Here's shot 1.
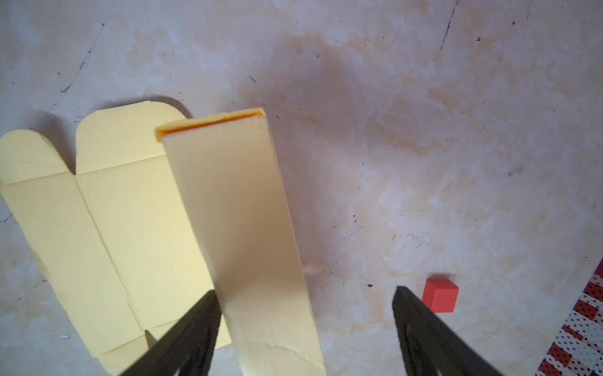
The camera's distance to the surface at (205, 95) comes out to 171mm.
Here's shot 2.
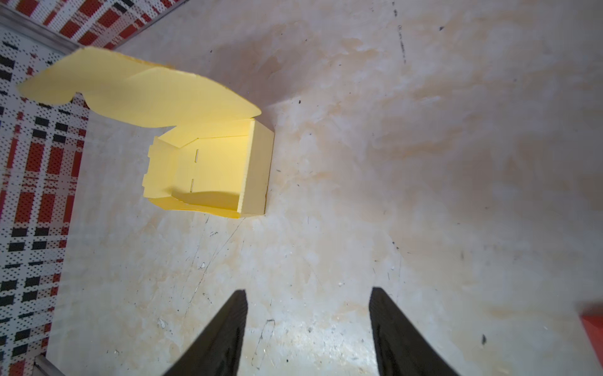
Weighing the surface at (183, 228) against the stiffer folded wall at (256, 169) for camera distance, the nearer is the stiffer folded wall at (256, 169).
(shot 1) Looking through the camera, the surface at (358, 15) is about 179mm away.
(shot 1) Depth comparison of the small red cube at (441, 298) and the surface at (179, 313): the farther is the small red cube at (441, 298).
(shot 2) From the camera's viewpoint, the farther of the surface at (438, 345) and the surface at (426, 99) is the surface at (426, 99).
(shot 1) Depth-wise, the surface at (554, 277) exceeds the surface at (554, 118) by 45mm.
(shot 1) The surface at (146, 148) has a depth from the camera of 170mm.
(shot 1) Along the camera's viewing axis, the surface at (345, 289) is 226mm out.
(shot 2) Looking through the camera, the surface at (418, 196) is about 191mm away.
